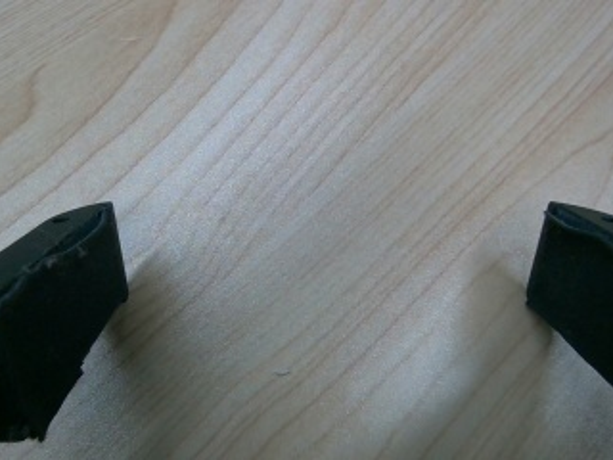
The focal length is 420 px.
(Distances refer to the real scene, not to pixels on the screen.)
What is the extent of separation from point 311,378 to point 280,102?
7.3cm

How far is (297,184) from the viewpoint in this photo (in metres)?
0.106

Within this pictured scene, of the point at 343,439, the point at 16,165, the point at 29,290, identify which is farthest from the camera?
the point at 16,165

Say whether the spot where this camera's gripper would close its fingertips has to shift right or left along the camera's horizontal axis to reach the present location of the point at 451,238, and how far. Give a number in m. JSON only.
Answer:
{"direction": "right", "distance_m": 0.028}

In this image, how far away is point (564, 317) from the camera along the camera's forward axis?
0.078 metres

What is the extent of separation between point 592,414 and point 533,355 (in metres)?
0.015

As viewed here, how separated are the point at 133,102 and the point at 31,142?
2.9cm

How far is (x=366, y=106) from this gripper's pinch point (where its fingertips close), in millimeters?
38

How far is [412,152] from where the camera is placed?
0.111 meters

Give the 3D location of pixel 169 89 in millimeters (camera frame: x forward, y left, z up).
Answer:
(117, 39, 40)

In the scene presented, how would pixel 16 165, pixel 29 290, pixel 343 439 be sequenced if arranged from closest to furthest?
pixel 29 290 → pixel 343 439 → pixel 16 165

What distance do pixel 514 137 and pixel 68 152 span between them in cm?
12.0

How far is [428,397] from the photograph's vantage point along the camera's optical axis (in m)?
0.088

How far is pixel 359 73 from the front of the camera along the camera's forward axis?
4.73 inches

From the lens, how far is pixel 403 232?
0.334 ft

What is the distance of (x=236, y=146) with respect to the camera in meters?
0.110

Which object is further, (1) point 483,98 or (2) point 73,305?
(1) point 483,98

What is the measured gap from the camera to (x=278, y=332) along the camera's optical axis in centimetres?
9.2

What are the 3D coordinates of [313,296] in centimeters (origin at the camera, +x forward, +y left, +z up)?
(9.5, -0.1, -1.5)

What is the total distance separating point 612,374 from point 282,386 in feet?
0.195

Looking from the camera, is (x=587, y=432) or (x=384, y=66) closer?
(x=587, y=432)

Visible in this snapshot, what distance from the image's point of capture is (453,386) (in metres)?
0.089

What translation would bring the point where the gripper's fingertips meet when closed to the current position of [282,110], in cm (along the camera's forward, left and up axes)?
(0.3, 1.4, 3.5)

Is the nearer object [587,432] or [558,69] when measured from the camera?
[587,432]

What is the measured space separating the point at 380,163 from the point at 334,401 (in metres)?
0.059

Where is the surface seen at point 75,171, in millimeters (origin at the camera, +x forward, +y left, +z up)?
(106, 60, 15)

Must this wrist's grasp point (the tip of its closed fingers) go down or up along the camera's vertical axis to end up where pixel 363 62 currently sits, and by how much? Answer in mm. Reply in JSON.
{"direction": "up", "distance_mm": 51}
